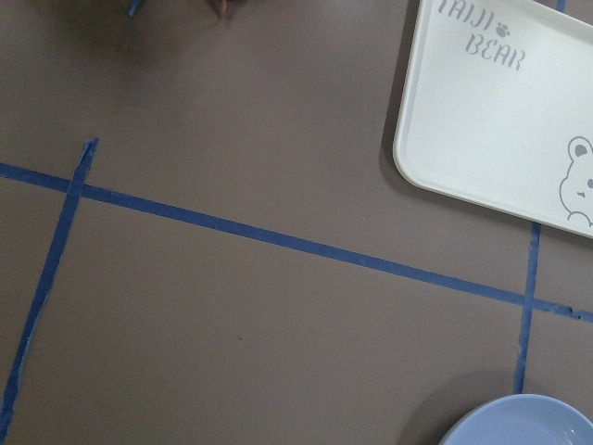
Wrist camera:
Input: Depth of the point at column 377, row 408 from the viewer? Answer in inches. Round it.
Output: 14 in.
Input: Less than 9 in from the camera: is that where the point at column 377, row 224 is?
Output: No.
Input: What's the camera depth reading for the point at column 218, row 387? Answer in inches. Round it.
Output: 13 in.
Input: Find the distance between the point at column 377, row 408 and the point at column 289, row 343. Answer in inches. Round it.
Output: 4 in.
